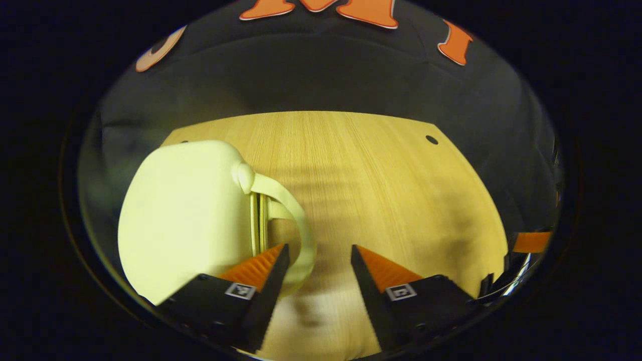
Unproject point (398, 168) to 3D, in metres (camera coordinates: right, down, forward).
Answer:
(0.208, -0.048, 0.390)

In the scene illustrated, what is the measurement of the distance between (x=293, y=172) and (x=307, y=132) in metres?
0.171

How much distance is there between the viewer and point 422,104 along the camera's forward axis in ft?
1.467

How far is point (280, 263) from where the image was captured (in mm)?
120

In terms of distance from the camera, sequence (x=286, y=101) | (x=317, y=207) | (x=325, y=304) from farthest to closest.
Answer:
(x=286, y=101) → (x=317, y=207) → (x=325, y=304)

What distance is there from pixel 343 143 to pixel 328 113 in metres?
0.179

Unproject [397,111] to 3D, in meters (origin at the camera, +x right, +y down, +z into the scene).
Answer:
(0.288, -0.305, 0.489)

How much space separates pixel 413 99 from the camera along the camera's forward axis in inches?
16.86

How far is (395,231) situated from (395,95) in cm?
47.3

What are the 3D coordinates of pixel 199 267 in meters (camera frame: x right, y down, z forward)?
(-0.115, 0.091, 0.101)

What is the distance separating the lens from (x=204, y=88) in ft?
0.971

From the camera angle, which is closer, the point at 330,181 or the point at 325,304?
the point at 325,304

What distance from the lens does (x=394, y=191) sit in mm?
349

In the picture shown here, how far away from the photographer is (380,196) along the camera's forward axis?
0.339 meters

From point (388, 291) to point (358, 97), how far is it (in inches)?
20.91

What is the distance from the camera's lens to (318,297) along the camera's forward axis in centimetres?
20.5

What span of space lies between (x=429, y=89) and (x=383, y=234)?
0.572 metres

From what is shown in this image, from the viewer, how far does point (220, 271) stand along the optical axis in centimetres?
10.8

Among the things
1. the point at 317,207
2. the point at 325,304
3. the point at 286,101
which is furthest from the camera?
the point at 286,101

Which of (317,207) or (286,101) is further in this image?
(286,101)

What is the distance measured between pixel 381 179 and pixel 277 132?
33.2 cm

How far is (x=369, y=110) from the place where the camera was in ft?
1.595

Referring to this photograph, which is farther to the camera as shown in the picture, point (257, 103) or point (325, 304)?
point (257, 103)
